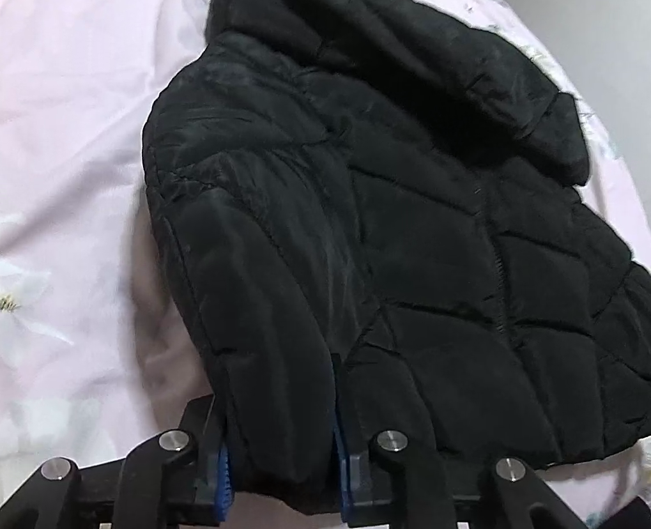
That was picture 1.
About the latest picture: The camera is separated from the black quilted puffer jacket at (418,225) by 25cm.
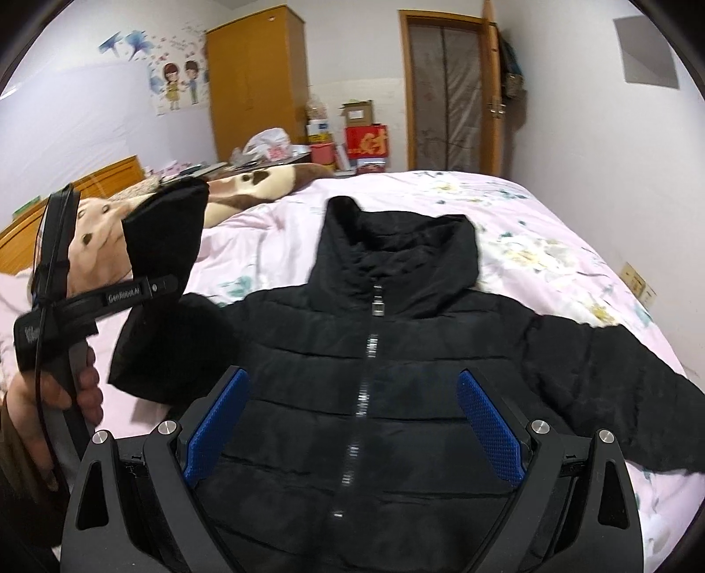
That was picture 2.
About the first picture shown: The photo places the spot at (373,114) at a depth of 29cm.
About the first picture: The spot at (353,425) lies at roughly 8cm from the camera.
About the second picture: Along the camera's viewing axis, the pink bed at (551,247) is 42cm out.
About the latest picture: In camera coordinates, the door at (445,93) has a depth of 198cm.
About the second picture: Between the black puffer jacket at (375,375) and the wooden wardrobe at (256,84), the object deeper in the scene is the wooden wardrobe.
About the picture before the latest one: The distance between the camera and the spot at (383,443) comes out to 8cm.
